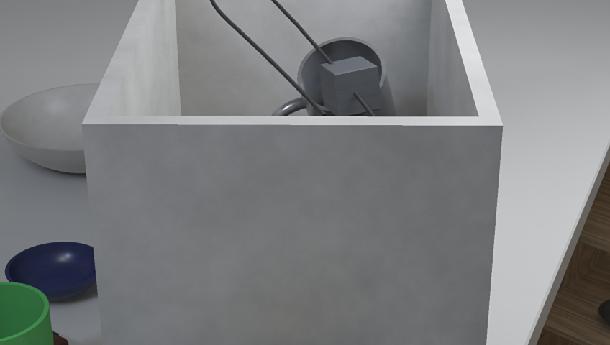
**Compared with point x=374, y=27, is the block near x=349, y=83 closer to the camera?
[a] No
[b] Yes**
[b]

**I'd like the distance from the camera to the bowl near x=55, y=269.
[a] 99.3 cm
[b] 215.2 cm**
[a]

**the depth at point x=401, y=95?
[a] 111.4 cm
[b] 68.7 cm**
[a]

